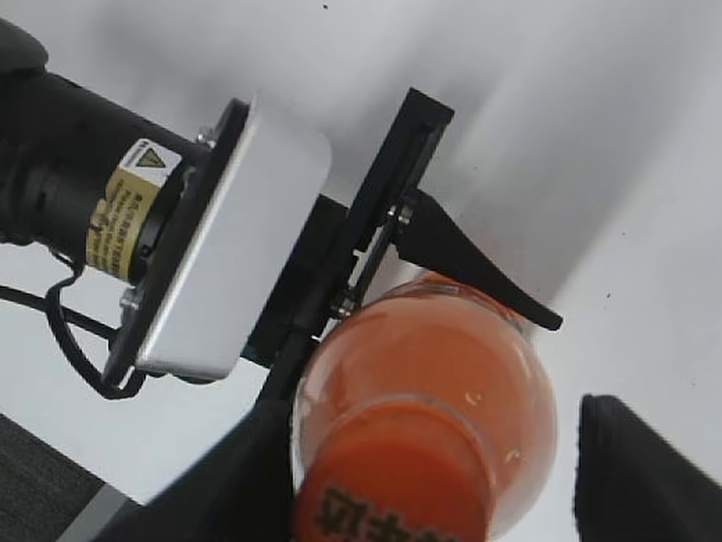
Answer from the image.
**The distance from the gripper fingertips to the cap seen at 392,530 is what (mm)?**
22 millimetres

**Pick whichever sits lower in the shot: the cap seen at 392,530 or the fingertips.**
the cap seen at 392,530

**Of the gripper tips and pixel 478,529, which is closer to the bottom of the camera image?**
pixel 478,529

